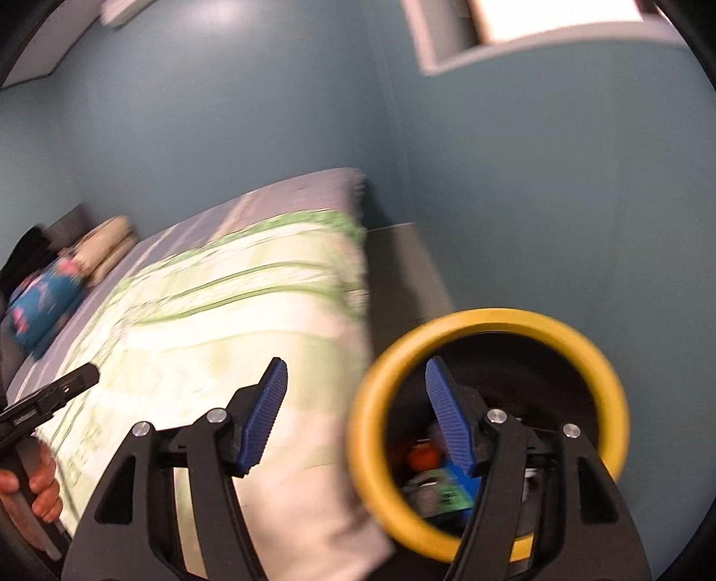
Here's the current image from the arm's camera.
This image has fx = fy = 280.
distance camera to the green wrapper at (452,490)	22.8 centimetres
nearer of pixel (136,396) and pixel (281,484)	Pixel (281,484)
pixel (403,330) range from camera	104.6 centimetres
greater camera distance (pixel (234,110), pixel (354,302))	Pixel (234,110)
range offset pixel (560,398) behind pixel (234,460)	17.3 centimetres
